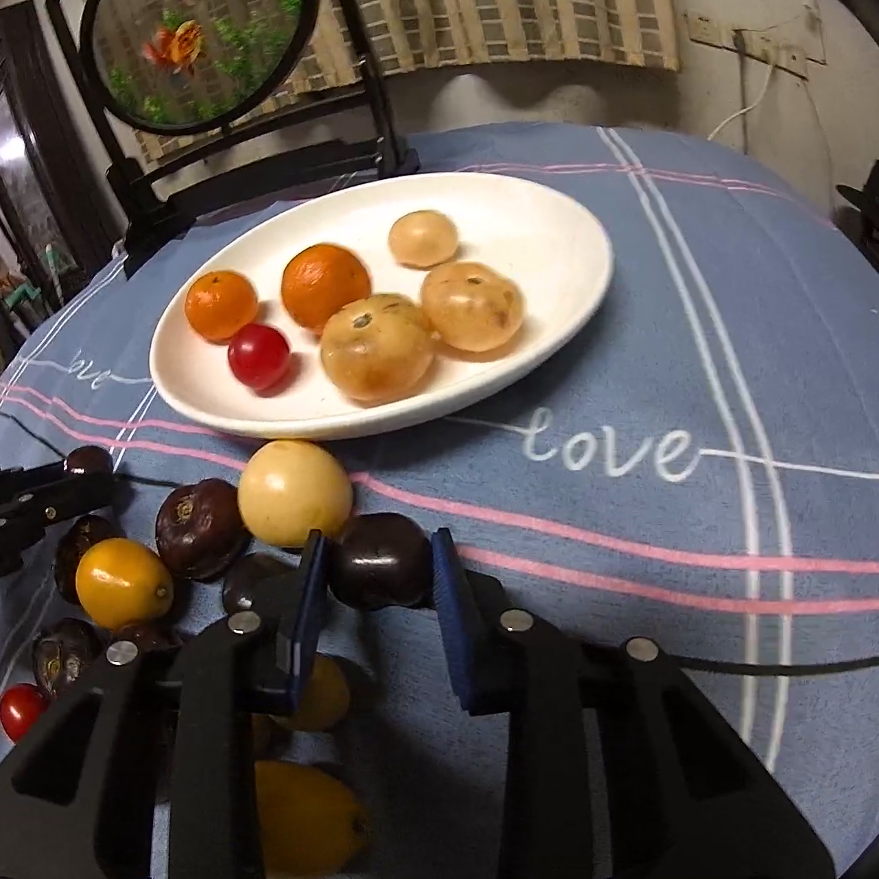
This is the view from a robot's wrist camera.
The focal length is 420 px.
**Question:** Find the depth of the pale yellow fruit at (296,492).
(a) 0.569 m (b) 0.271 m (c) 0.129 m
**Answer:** c

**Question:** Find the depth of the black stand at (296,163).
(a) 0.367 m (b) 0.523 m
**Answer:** a

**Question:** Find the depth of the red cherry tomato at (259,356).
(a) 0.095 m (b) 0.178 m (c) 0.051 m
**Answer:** b

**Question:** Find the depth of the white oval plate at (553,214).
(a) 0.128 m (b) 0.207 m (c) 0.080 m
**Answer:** b

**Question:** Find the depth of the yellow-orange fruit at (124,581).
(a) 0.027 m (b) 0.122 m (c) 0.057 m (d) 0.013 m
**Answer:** b

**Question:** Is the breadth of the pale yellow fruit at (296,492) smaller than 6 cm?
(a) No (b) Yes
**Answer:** b

